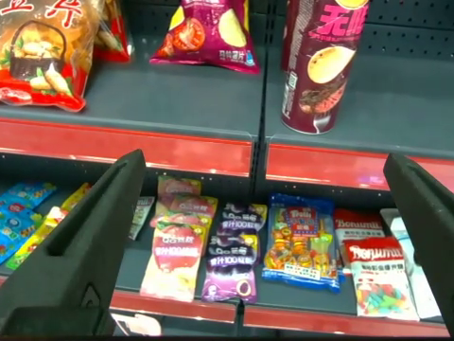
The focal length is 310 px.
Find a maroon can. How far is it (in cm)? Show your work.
Pixel: (321, 65)
Edges: (288, 59), (350, 68)
Size in the image = √((350 - 288)² + (68 - 59)²) = 63 px
Physical size ≈ 6.3 cm
Depth = focal length × physical size / size in the image = 310 × 6.3 / 63 = 31.0 cm
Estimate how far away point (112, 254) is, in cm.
9.3
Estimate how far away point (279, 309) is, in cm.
60.6
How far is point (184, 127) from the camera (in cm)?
33.4
